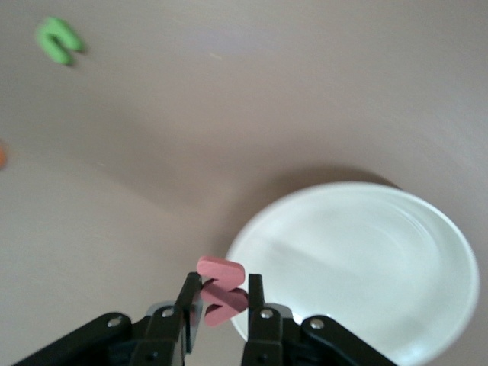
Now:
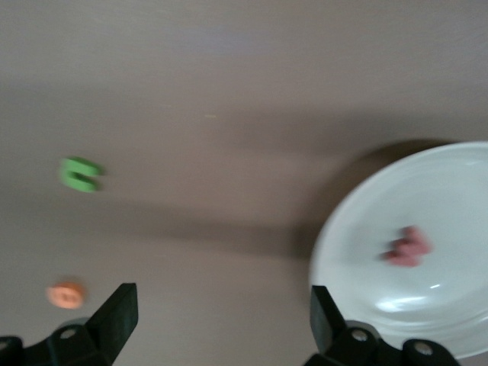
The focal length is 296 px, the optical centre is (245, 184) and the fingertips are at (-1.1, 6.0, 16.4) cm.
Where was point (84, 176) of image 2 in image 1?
[62, 45]
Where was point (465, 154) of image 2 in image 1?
[401, 203]
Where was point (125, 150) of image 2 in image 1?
[116, 41]
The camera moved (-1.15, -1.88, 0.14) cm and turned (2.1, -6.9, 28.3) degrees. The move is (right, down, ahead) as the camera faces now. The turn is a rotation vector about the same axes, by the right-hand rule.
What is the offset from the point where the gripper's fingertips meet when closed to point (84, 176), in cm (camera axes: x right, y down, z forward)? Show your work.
In image 1: (62, 45)
Lens distortion: small
Corrected for the turn = (62, 45) rotated by (-2.1, 6.9, -28.3) degrees = (72, 153)
Disparity in y = 153 - 176 = -23 px
Pixels from centre = 153 - 184 = -31 px
Depth = (focal length · move down - pixels from centre · move ahead) / disparity = (296 · (-1.88) - (-31) · 0.14) / (-23) = (-556.48 - (-4.34)) / (-23) = -552.14 / (-23) = 24.0 cm
Right of the camera ≈ -13.2 cm
Down from the camera ≈ -0.6 cm
Offset = (right, down, depth) - fingertips = (-13.2, -0.6, 24.0) - (-1.1, 6.0, 16.4) = (-12.1, -6.6, 7.6) cm
Between the fingers? no
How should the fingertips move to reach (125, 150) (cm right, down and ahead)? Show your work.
In image 1: (116, 41)
Lens distortion: small
Corrected for the turn = (116, 41) rotated by (-2.1, 6.9, -28.3) degrees = (111, 125)
Disparity in y = 125 - 150 = -25 px
Pixels from centre = 125 - 184 = -59 px
Depth = (focal length · move down - pixels from centre · move ahead) / disparity = (296 · (-1.88) - (-59) · 0.14) / (-25) = (-556.48 - (-8.26)) / (-25) = -548.22 / (-25) = 21.9 cm
Right of the camera = (x - centre x) · depth / focal length = (125 - 245) · 21.9 / 296 = -8.9 cm
Down from the camera = (y - centre y) · depth / focal length = (150 - 184) · 21.9 / 296 = -2.5 cm
Offset = (right, down, depth) - fingertips = (-8.9, -2.5, 21.9) - (-1.1, 6.0, 16.4) = (-7.8, -8.5, 5.5) cm
Between the fingers? no
